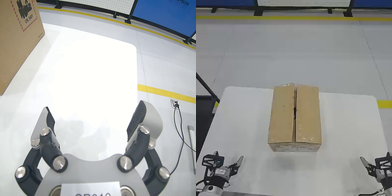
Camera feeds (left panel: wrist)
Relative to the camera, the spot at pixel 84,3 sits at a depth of 1661 mm.
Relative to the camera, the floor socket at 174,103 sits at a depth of 1031 mm.
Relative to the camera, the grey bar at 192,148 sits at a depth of 822 mm.
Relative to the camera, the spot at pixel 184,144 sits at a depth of 818 mm.
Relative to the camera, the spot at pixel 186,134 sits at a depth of 877 mm.
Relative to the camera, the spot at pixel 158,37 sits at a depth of 1708 mm.
